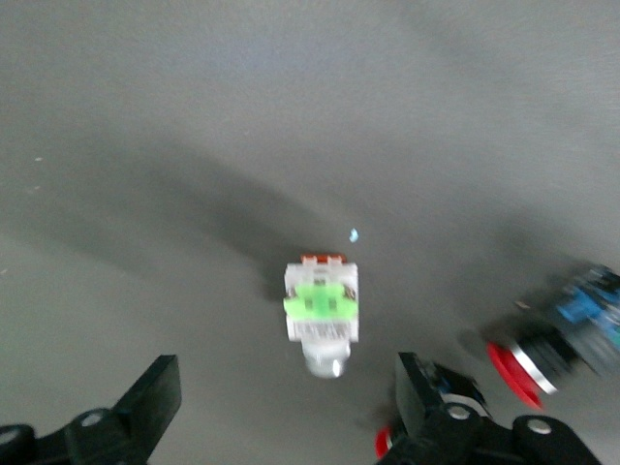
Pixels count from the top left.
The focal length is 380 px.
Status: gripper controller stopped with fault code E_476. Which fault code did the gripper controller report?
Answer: The gripper controller reported fault code E_476.
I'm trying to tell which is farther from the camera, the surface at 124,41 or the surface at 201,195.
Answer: The farther one is the surface at 201,195.
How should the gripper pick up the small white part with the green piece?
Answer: Grip it gently by its sides.
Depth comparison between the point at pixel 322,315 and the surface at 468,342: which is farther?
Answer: The surface at 468,342.
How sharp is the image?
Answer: It is somewhat soft and blurry.
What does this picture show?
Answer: A robot gripper's black fingers reach over a plain grey surface holding a small white part with a bright green piece, with some red, black and blue parts off to the right.
